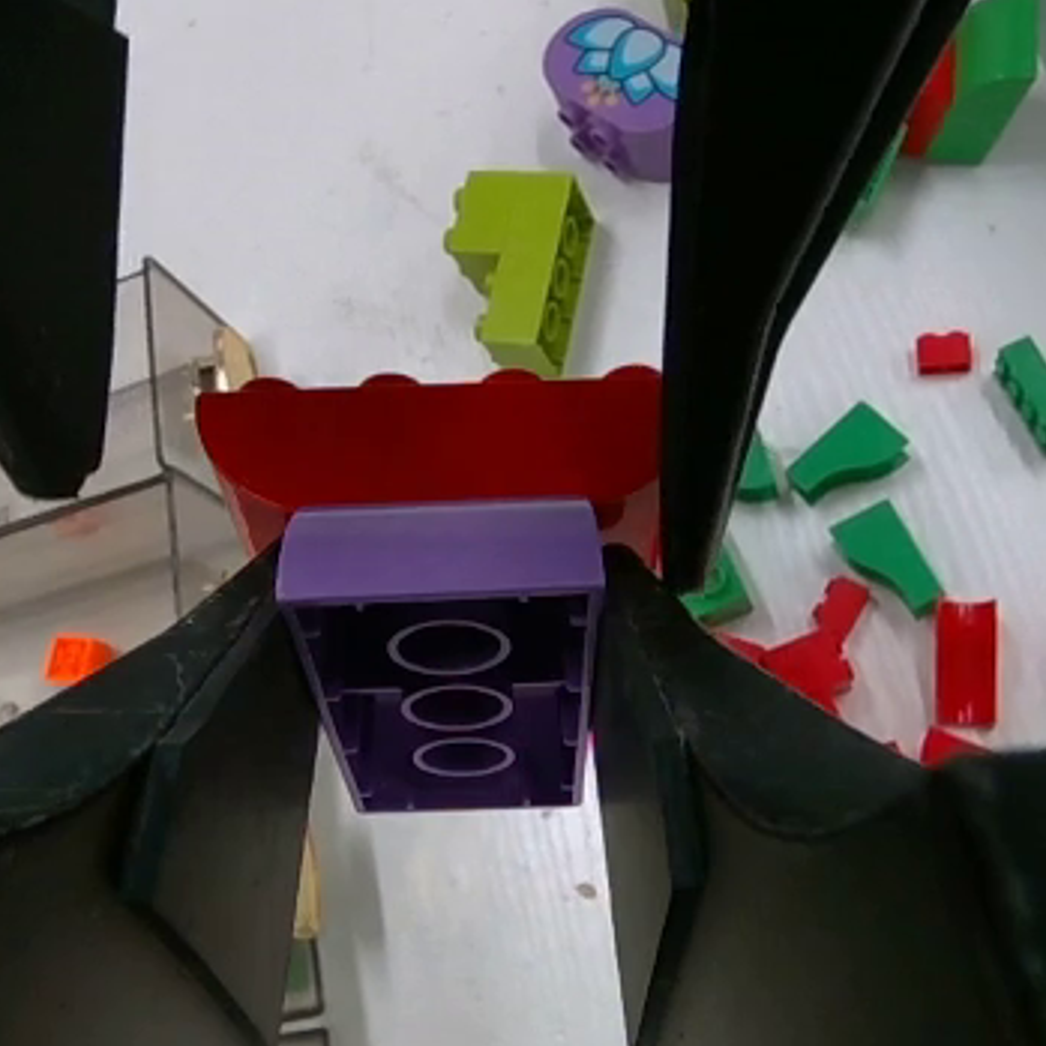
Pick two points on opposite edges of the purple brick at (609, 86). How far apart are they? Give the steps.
Actual size ≈ 5.4 cm
Opposite edges: (603, 165), (615, 10)
Size in the image = √((615 − 603)² + (165 − 10)²) = 155 px
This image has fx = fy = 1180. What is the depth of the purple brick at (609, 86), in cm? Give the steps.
Distance from the camera = focal length × actual size / size in the image = 1180 × 5.4 / 155 = 41.1 cm
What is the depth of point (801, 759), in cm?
7.8
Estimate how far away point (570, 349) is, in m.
0.402
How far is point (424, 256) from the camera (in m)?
0.435
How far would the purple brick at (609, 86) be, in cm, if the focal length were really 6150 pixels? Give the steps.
Distance from the camera = focal length × actual size / size in the image = 6150 × 5.4 / 155 = 214.3 cm
